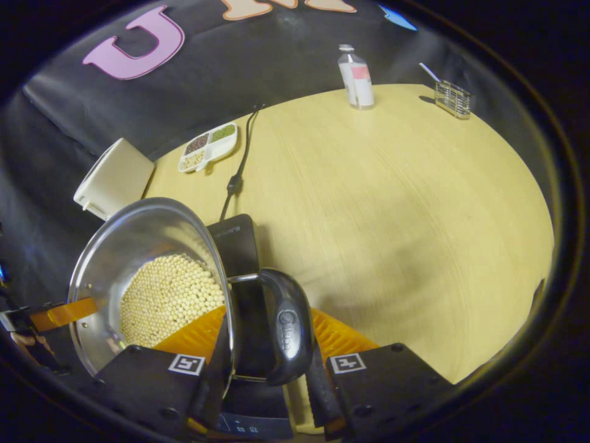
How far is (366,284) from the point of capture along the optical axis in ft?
0.65

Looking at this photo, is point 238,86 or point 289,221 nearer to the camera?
point 289,221

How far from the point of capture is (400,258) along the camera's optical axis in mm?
203

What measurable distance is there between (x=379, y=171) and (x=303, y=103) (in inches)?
13.67

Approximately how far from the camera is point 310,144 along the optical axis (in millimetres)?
345

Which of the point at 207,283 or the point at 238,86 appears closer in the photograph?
the point at 207,283

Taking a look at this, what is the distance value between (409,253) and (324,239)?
4.21 inches

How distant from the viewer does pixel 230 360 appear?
0.246ft

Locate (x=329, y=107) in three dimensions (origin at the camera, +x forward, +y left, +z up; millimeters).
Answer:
(413, -97, 318)

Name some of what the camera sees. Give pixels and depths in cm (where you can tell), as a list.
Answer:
- pot (146,270): 19.7 cm
- bottle (357,77)

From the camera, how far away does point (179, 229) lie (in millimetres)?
180

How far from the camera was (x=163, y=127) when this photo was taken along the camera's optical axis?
46.0 cm

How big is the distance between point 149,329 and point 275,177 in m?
0.31

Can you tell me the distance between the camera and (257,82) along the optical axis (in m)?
0.42

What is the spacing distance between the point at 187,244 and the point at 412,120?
0.48m

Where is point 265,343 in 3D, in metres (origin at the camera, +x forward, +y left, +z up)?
(0.132, 0.019, -0.112)

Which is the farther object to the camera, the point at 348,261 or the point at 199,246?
the point at 348,261

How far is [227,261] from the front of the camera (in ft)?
0.64
